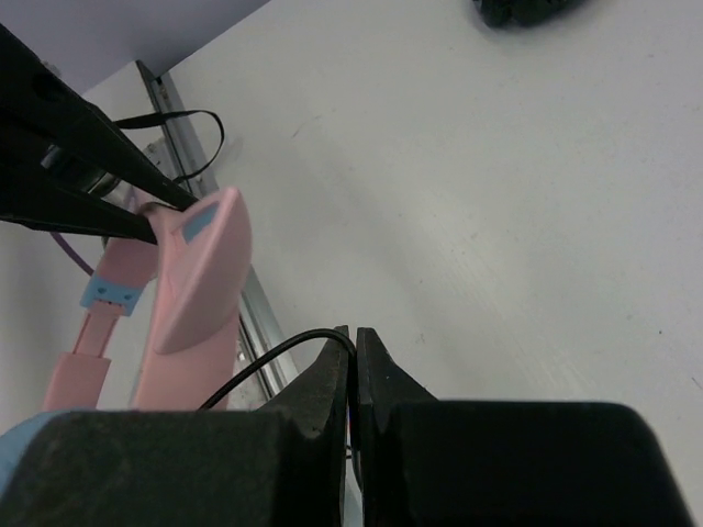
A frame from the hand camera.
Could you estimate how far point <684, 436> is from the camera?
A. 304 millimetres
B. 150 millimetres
A
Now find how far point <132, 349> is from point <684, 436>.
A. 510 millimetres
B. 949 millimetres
A
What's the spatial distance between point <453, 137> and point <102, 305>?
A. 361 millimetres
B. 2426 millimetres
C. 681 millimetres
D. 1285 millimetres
A
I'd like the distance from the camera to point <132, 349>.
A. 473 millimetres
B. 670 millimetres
A
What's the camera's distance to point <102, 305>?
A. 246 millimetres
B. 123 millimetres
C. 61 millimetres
A
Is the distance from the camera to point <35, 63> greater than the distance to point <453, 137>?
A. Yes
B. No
B
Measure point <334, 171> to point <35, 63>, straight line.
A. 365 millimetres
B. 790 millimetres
A
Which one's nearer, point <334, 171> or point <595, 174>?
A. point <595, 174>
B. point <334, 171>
A
